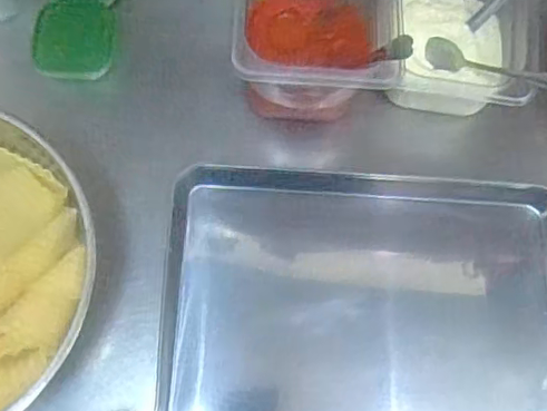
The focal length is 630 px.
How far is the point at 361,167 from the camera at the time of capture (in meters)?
0.764

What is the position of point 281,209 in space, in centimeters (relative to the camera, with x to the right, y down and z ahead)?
(1.0, 0.5, 78.5)

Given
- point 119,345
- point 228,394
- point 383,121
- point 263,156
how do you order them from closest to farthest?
point 119,345
point 383,121
point 228,394
point 263,156

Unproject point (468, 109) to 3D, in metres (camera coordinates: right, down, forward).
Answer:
(0.205, -0.101, 0.667)

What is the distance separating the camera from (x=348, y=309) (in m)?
0.794

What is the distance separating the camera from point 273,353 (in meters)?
0.821

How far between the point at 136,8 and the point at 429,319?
1.746 ft

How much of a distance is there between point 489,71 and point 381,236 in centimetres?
22.4

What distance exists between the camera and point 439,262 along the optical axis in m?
0.734

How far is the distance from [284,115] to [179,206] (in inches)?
5.71

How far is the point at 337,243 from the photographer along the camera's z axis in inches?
30.88

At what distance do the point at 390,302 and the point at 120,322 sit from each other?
0.320 metres

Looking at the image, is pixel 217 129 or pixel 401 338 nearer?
pixel 401 338

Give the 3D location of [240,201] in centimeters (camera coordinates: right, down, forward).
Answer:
(-4.1, -0.6, 78.7)

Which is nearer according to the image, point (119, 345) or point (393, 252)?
point (119, 345)

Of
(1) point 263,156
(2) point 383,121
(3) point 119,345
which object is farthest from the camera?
(1) point 263,156

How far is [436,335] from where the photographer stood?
74.0cm

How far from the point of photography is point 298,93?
2.009 ft

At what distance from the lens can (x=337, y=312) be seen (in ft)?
2.623

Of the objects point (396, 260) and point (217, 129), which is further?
point (217, 129)

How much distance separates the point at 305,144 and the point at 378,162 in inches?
3.51

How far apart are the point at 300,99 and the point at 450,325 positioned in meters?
0.315

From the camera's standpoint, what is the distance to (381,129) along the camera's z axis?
0.746 metres
